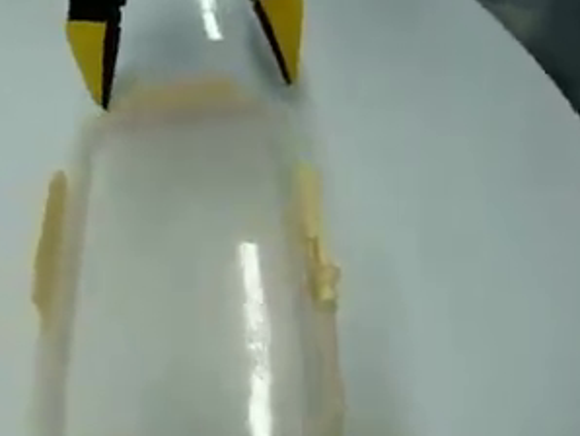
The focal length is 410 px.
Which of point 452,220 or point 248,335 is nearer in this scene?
point 248,335

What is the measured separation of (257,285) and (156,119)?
0.360ft

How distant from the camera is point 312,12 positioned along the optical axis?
27.9 centimetres

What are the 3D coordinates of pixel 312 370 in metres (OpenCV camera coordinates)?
(0.009, 0.053, 0.138)

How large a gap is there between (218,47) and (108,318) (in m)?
0.184

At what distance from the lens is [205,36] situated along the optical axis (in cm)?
25.9

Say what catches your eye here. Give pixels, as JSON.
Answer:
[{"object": "clear plastic container", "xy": [183, 292]}]

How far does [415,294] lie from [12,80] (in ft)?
0.973

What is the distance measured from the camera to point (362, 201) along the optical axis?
18.1 cm

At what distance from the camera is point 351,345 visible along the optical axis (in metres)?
0.145

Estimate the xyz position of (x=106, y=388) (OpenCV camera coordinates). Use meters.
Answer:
(-0.065, 0.061, 0.130)

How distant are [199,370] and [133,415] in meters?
0.029

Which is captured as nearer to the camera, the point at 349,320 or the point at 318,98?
the point at 349,320

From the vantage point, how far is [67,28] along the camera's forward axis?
0.165m

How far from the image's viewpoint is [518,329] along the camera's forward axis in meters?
0.151

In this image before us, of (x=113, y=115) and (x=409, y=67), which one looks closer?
(x=113, y=115)

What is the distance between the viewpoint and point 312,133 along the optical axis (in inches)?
8.01

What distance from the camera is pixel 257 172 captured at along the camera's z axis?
187 mm
